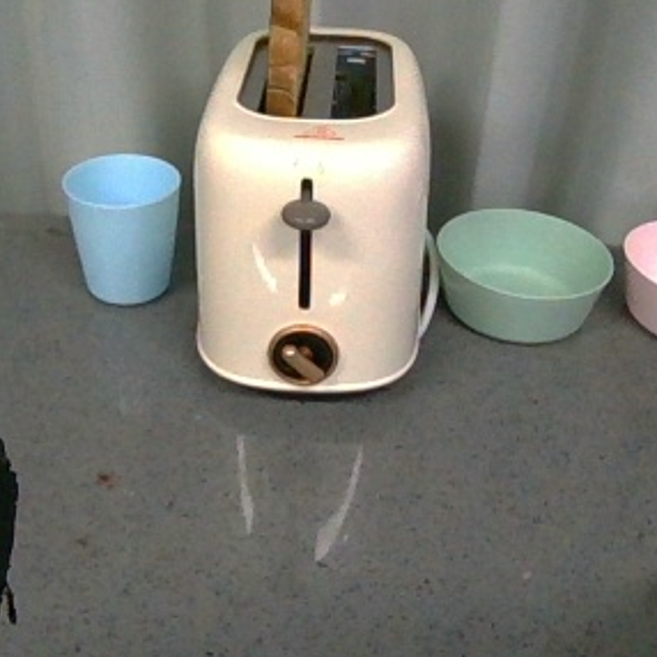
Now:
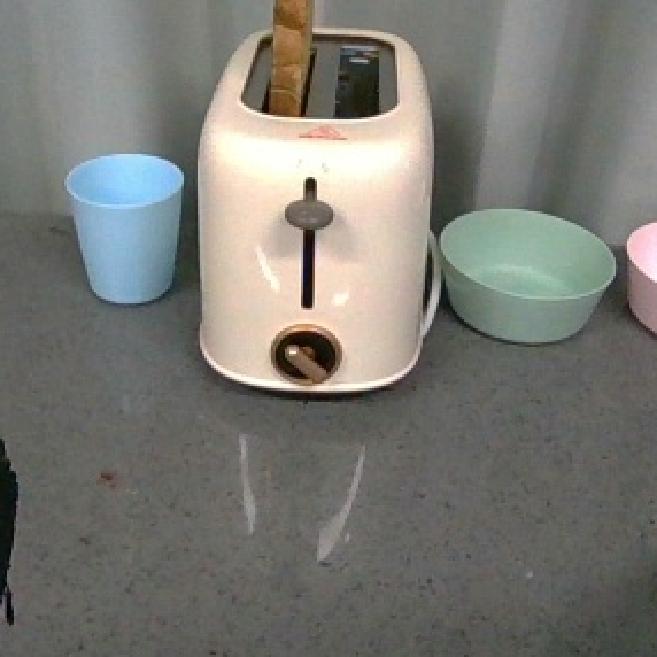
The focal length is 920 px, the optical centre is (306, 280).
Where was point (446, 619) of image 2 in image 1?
[444, 619]
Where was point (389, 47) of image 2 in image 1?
[386, 47]
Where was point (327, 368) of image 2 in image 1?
[324, 369]
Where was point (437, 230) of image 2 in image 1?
[434, 230]
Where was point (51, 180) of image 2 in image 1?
[48, 181]
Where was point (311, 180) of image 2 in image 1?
[307, 180]
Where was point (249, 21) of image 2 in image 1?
[246, 22]
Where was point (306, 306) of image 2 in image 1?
[303, 306]
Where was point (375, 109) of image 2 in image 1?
[372, 109]
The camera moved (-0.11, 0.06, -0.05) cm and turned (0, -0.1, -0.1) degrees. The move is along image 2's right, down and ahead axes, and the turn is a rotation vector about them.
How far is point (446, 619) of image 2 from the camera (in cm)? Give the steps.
Match in image 1: (444, 619)
Lens distortion: small
Corrected for the turn = (444, 619) rotated by (0, 0.1, 0.1) degrees = (445, 619)
Shift in x = 445 - 446 = -1 px, too small to triangulate
Depth by eye ≈ 42.5 cm
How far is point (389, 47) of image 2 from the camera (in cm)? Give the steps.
Match in image 1: (386, 47)
Lens distortion: small
Corrected for the turn = (386, 47) rotated by (0, 0.1, 0.1) degrees = (388, 47)
Shift in x = 388 - 389 = -1 px, too small to triangulate
Depth by eye ≈ 63.8 cm
